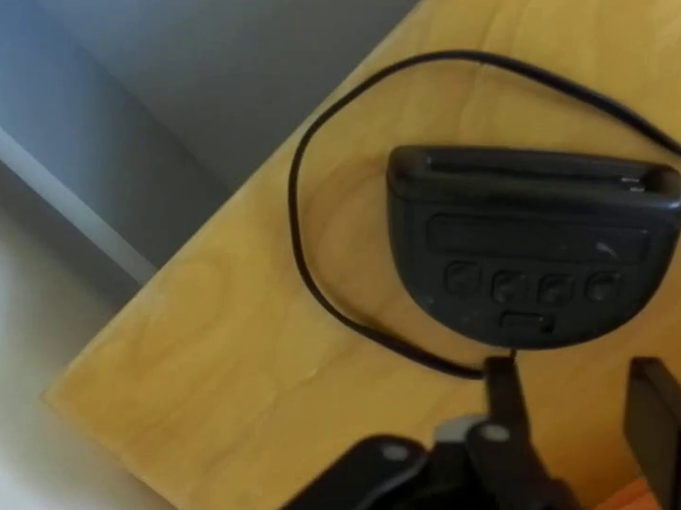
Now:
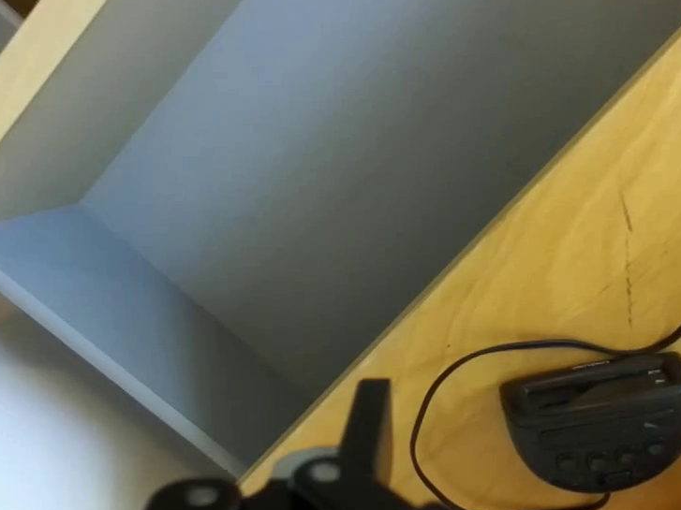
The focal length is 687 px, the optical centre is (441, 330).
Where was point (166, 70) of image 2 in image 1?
out of view
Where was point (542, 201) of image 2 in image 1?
out of view
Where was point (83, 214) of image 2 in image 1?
out of view
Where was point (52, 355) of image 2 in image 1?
out of view
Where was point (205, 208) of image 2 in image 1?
out of view
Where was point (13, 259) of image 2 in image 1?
out of view
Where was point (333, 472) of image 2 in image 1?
on the gripper
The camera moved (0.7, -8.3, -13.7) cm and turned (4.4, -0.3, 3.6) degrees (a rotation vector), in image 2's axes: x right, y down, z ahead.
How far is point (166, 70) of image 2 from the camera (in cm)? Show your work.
In image 1: out of view, so can't triangulate
Estimated depth: about 51.4 cm
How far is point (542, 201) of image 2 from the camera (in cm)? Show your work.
In image 1: out of view, so can't triangulate
Estimated depth: about 35.7 cm
